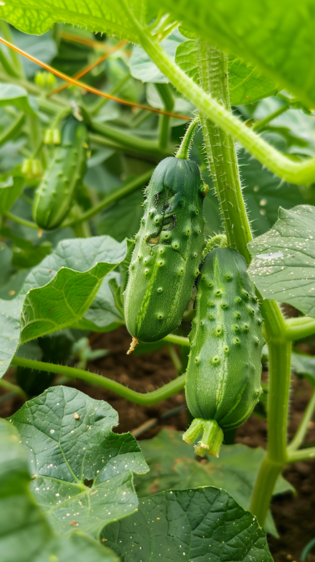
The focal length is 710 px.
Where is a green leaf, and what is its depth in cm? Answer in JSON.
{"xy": [189, 530], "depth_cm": 36.6}
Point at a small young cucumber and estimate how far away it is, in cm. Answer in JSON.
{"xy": [222, 350], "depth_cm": 34.0}
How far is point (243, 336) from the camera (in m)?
0.34
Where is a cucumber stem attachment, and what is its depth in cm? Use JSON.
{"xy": [188, 140], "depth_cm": 37.2}
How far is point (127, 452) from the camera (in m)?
0.36
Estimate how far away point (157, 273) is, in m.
0.35
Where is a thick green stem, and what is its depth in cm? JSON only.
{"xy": [223, 149], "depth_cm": 35.3}
